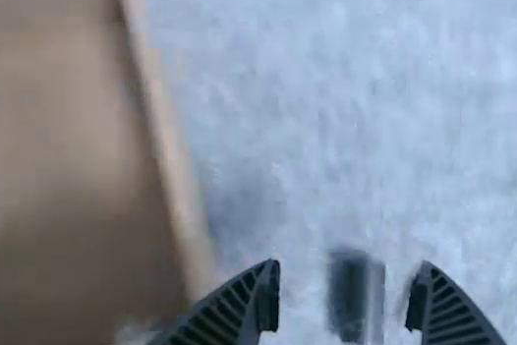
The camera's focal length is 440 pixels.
Looking at the picture, what's the actual width of the black sleeve? Reply in plain English.
Answer:
Approximately 24 millimetres.
Determine the length of the black sleeve. Reply in plain English.
Answer:
Estimated 41 millimetres.
